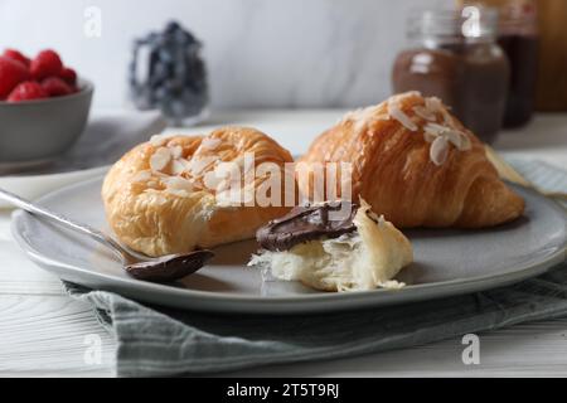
Operator: Need to know how much deeper the raspberry located at (x=27, y=92) is than the torn croissant half located at (x=334, y=249).
Robot: 21.3 centimeters.
Operator: Need to know how much deeper the glass jar located at (x=458, y=64) is than the croissant located at (x=416, y=165).
Robot: 19.5 centimeters.
Operator: Need to know how much deeper point (x=219, y=165) is than point (x=373, y=294).
Robot: 9.8 centimeters.
Operator: Need to know how much deeper point (x=309, y=69) is than point (x=551, y=218).
Robot: 38.7 centimeters.
